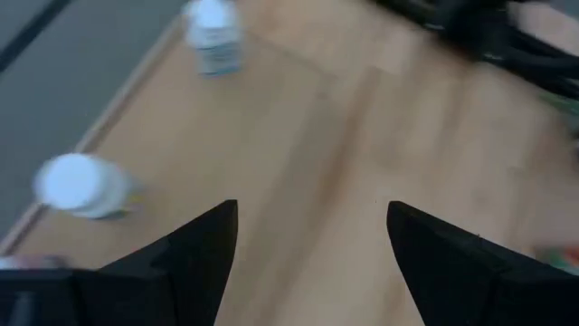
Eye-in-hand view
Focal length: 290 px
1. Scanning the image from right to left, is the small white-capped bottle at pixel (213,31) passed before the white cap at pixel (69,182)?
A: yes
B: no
A
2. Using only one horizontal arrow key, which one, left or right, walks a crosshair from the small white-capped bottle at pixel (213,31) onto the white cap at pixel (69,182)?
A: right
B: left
B
